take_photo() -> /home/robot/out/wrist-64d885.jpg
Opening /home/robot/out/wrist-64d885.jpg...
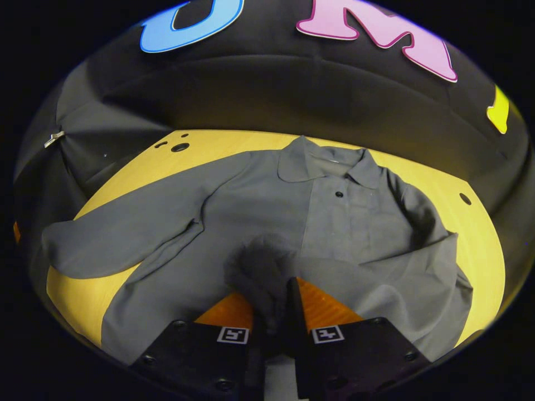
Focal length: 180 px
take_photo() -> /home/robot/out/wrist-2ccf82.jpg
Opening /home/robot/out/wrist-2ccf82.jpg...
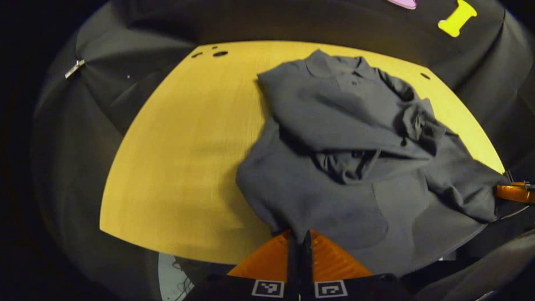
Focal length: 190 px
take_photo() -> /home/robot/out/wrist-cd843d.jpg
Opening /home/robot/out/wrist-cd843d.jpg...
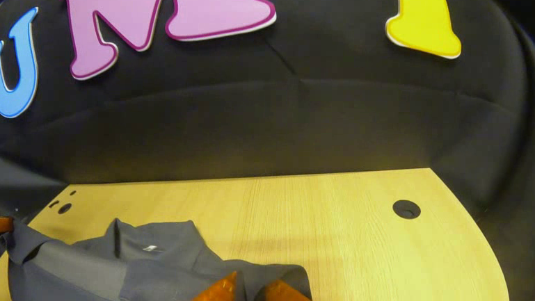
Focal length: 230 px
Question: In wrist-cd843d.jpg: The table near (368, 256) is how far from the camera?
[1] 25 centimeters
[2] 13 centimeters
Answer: 1

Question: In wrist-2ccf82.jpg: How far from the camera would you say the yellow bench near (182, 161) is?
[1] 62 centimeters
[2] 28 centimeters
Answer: 2

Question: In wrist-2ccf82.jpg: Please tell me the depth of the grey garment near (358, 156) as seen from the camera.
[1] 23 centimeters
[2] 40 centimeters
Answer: 1

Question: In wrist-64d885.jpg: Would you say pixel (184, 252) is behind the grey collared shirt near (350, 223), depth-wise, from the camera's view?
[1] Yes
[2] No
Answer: 2

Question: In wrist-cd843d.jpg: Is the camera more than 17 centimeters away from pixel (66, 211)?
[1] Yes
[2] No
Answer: 1

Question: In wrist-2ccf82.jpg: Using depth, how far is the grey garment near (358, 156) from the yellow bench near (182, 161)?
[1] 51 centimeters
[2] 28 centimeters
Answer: 2

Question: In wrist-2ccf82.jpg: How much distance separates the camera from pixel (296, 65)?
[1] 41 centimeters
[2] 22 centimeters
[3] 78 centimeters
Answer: 1

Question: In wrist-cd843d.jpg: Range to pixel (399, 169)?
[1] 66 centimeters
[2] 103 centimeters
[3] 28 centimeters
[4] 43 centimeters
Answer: 4

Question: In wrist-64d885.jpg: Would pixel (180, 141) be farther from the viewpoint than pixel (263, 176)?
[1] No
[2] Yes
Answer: 2

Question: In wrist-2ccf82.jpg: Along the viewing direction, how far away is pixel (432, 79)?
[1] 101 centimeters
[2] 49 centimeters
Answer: 2

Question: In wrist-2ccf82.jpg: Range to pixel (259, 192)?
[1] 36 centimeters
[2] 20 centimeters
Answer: 2

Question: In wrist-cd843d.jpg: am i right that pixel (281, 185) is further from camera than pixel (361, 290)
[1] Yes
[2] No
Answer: 1

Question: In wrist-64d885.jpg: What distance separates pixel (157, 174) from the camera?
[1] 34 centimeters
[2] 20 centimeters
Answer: 1

